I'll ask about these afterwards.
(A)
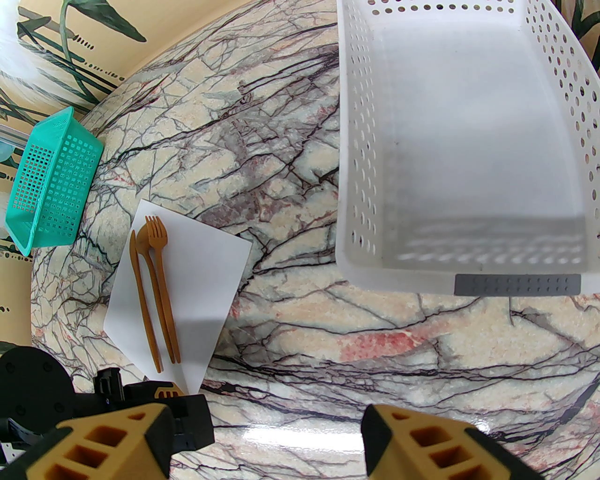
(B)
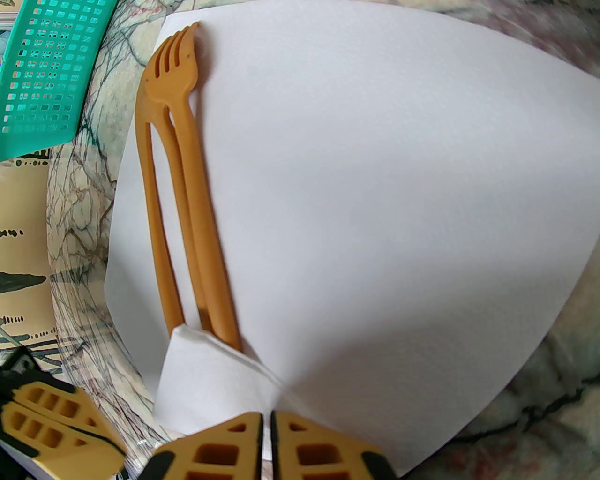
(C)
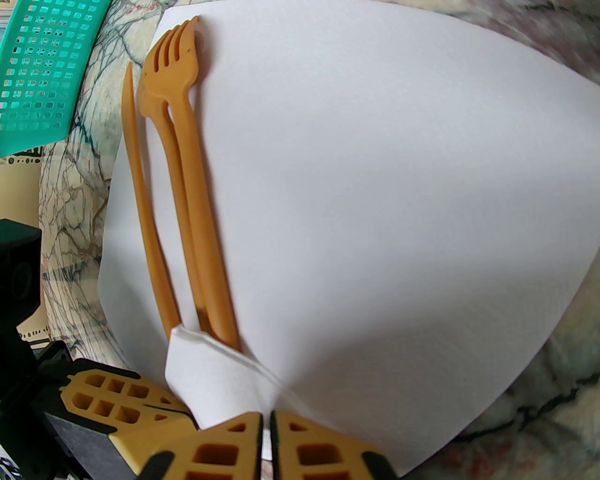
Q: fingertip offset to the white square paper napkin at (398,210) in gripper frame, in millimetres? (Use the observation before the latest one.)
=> The move is 26 millimetres right, 61 millimetres up and 3 millimetres forward.
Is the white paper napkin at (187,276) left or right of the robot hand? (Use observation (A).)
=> The answer is left.
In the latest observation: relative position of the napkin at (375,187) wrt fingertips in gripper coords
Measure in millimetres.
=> I'd say 22 millimetres right, 64 millimetres up and 9 millimetres forward.
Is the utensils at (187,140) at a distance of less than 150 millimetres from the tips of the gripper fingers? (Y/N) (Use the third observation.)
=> Y
